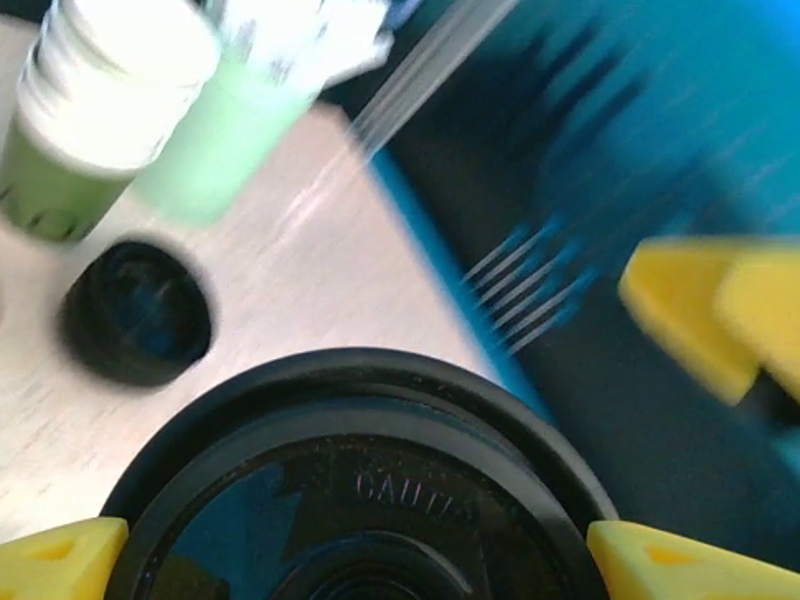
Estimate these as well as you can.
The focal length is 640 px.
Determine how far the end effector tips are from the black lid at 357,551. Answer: 1.0 centimeters
